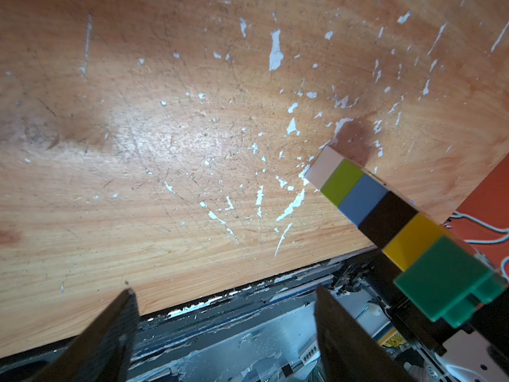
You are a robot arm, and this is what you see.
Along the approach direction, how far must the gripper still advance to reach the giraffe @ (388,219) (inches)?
about 2.3 in
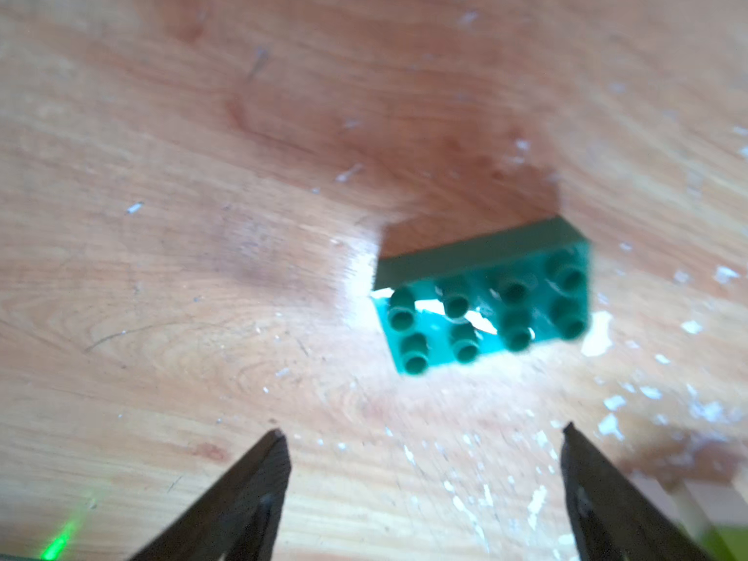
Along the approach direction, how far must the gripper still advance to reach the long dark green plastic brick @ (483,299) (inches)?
about 0.7 in
